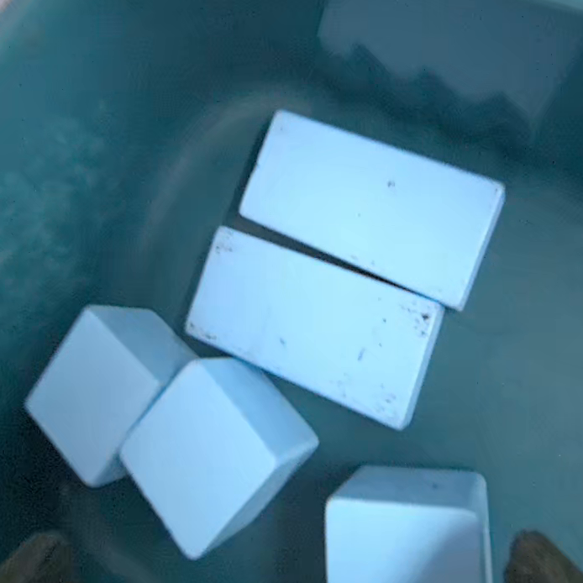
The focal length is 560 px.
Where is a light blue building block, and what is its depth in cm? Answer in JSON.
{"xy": [119, 359], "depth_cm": 12.9}
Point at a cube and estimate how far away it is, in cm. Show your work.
Pixel: (405, 520)
Endpoints: (327, 581), (491, 581)
Span in the image = 491 - 327 = 164 px
Actual span ≈ 2.8 cm
Distance = focal length * actual span / span in the image = 560 * 2.8 / 164 = 9.6 cm
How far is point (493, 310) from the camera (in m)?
0.129
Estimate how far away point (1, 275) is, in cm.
14.0
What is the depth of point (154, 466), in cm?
12.0
